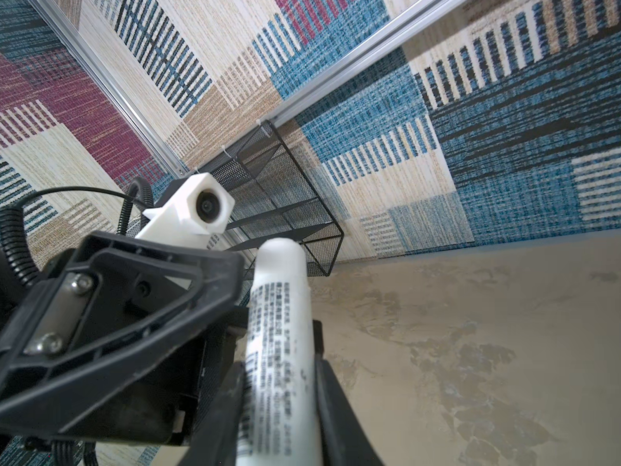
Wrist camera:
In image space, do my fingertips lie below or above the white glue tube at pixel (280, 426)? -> above
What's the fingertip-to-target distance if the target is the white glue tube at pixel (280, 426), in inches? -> 1.2
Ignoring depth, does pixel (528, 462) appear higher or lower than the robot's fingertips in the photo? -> lower
